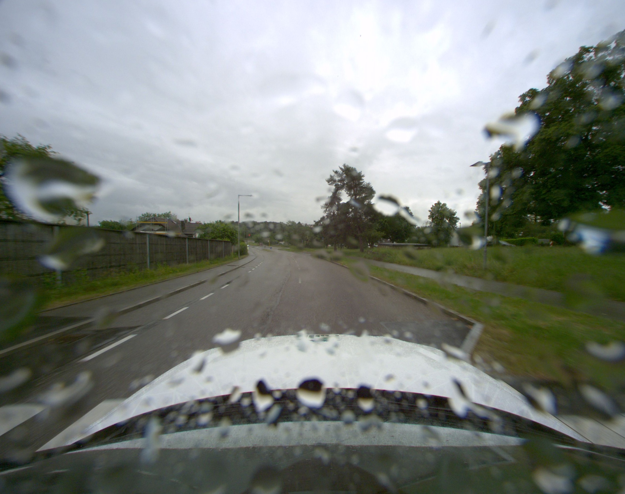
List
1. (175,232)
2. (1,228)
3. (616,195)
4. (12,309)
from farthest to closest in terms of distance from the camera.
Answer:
(175,232)
(616,195)
(1,228)
(12,309)

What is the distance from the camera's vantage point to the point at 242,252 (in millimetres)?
44166

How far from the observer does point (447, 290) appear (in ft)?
22.5

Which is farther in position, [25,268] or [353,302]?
[25,268]

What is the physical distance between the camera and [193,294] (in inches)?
331

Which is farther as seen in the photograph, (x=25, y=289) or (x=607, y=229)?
(x=607, y=229)

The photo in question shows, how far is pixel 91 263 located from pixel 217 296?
5.63 meters

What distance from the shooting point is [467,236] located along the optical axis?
60.8 m

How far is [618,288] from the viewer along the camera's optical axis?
6224 mm

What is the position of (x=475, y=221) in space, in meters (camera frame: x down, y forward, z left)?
(-3.39, 33.20, -22.57)

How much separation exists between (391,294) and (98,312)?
7798 mm

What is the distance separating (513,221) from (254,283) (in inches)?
939

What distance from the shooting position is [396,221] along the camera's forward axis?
44921 mm

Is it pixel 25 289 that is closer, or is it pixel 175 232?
pixel 25 289

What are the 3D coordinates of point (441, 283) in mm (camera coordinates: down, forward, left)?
(1449, 9170, -4869)

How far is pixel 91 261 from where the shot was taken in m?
9.10

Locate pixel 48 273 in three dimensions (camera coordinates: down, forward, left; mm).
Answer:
(877, 7462, 8571)

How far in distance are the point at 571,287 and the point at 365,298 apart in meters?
6.34

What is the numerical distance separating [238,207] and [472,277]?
26228mm

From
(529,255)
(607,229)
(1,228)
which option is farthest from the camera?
(607,229)

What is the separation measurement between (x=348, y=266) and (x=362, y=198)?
2391cm

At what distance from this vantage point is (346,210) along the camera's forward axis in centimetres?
3566

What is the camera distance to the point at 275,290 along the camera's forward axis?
865 cm
